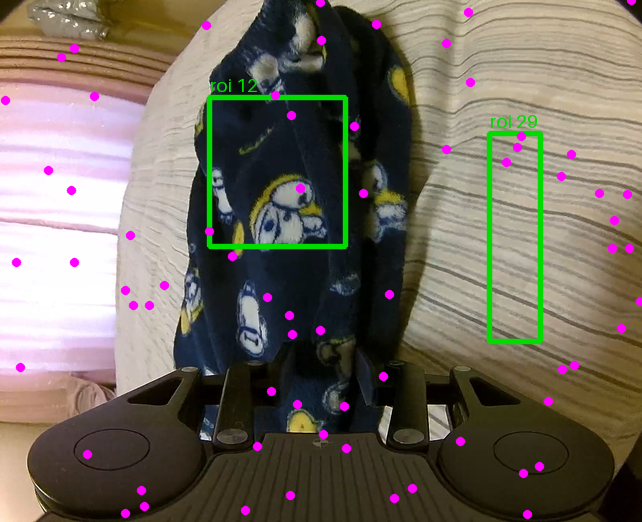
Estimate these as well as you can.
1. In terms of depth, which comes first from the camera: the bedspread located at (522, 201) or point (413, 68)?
the bedspread located at (522, 201)
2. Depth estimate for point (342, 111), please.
14.1 cm
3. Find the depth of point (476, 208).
11.8 cm
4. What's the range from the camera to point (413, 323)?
14.2 cm
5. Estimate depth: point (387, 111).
14.2 cm
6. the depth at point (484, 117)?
11.1 cm
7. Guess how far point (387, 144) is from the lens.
14.1 cm
